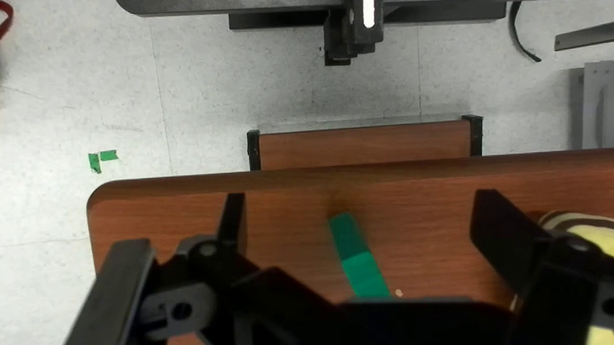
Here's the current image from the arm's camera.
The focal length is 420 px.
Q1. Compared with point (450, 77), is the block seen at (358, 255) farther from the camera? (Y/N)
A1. N

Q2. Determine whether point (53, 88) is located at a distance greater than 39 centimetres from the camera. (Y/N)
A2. Y

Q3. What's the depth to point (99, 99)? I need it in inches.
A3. ~38.0 inches

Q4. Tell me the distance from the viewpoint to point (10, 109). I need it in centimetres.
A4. ~96.2 centimetres

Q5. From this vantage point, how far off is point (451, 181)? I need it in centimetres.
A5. ~24.9 centimetres

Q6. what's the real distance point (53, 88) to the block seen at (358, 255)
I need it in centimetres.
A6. ~100.0 centimetres

